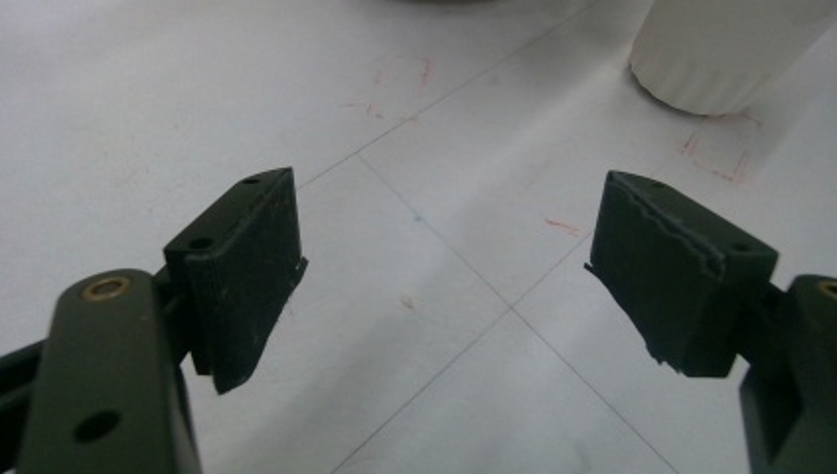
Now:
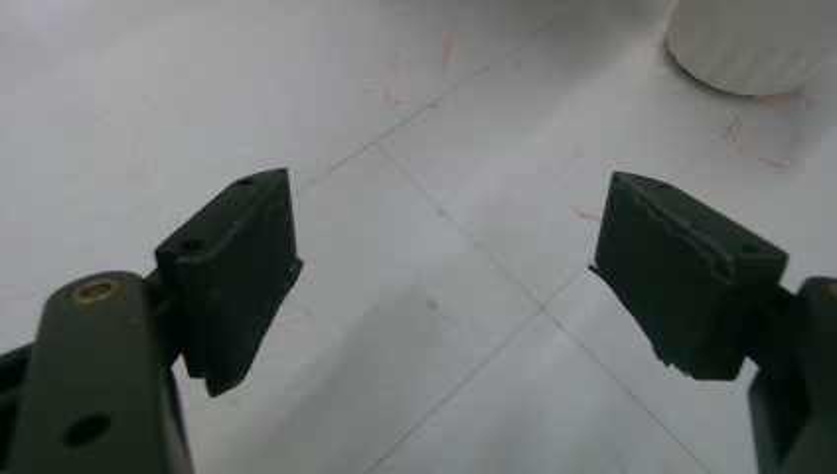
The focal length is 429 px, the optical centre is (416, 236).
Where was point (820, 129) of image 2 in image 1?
[766, 147]
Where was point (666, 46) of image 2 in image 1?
[629, 68]
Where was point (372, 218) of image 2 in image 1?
[353, 223]
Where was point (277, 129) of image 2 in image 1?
[264, 139]
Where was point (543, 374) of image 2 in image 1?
[511, 369]
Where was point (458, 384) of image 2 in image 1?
[432, 378]
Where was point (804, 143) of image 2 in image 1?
[753, 159]
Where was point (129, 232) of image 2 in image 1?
[118, 234]
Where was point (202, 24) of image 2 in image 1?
[194, 39]
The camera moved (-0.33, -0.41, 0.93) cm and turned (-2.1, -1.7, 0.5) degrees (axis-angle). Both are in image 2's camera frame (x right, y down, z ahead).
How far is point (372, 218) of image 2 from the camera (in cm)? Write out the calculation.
In image 1: (353, 223)
Lens distortion: small
Corrected for the turn = (353, 223) rotated by (2.1, 1.7, -0.5) degrees = (366, 208)
Disparity in y = 208 - 218 = -10 px
Pixels from centre = 208 - 236 = -28 px
Depth = (focal length * move down - pixels from centre * move ahead) / disparity = (429 * (-0.41) - (-28) * 0.93) / (-10) = (-175.89 - (-26.04)) / (-10) = -149.85 / (-10) = 15.0 cm
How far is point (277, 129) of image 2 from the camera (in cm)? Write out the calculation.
In image 1: (264, 139)
Lens distortion: small
Corrected for the turn = (264, 139) rotated by (2.1, 1.7, -0.5) degrees = (276, 125)
Disparity in y = 125 - 129 = -4 px, too small to triangulate
Estimated depth ~ 17.5 cm
